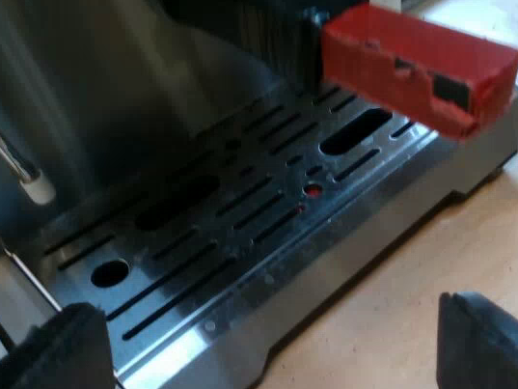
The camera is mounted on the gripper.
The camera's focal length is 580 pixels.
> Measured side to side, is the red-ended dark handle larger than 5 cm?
no
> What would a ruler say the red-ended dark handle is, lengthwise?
4.9 cm or so.
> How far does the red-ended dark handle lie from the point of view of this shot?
The red-ended dark handle sits about 13.5 cm away.
